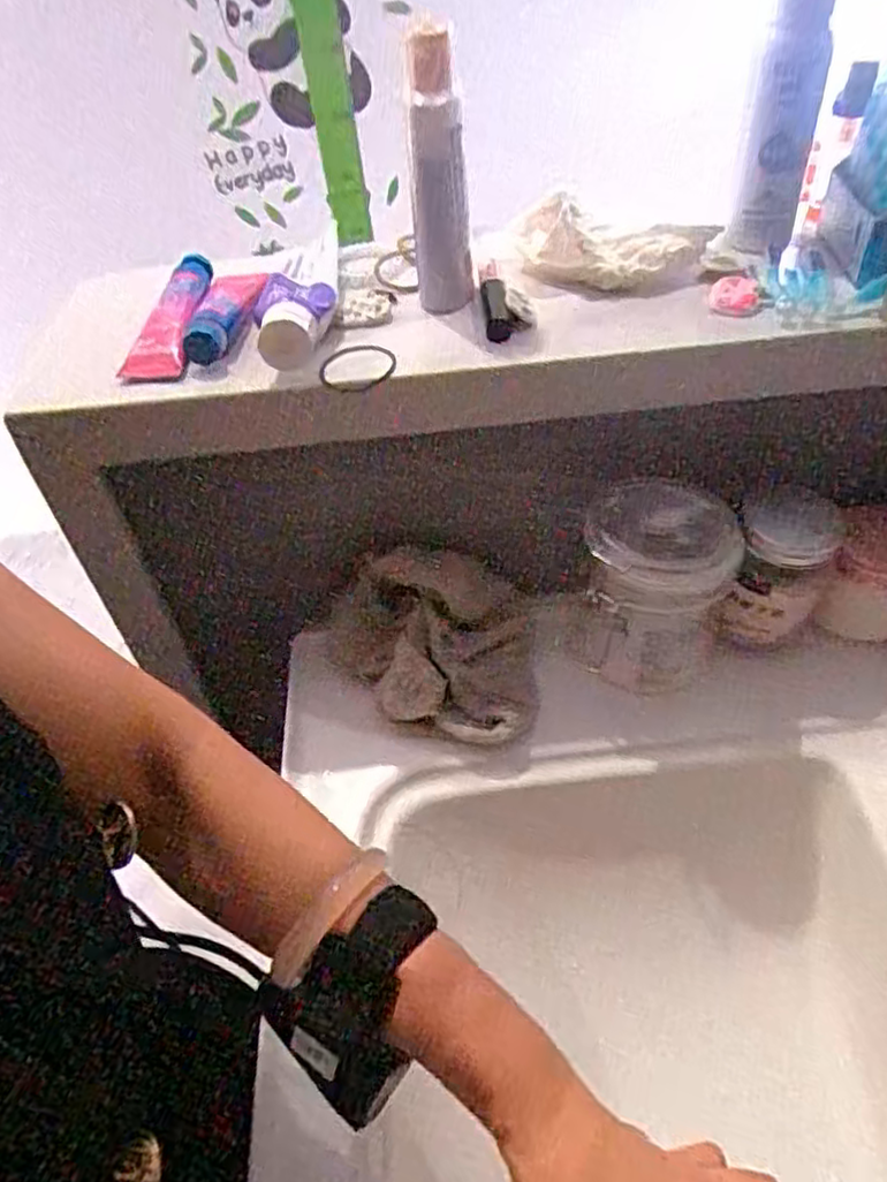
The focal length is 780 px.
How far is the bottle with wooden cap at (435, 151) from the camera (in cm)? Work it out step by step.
Opposite edges: (427, 22), (448, 315)
Physical size ≈ 16.2 cm
Size in pixels = √((448 − 427)² + (315 − 22)²) = 294 px
Depth = focal length × physical size / size in pixels = 780 × 16.2 / 294 = 43.0 cm
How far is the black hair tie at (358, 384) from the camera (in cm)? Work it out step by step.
Opposite edges: (318, 371), (396, 366)
Physical size ≈ 4.4 cm
Size in pixels = √((396 − 318)² + (371 − 366)²) = 78 px
Depth = focal length × physical size / size in pixels = 780 × 4.4 / 78 = 44.0 cm
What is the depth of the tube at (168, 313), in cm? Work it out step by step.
Opposite edges: (201, 255), (132, 384)
Physical size ≈ 8.9 cm
Size in pixels = √((201 − 132)² + (384 − 255)²) = 146 px
Depth = focal length × physical size / size in pixels = 780 × 8.9 / 146 = 47.5 cm
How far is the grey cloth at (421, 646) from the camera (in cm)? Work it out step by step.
Opposite edges: (328, 643), (535, 643)
Physical size ≈ 13.9 cm
Size in pixels = 535 − 328 = 207 px
Depth = focal length × physical size / size in pixels = 780 × 13.9 / 207 = 52.4 cm
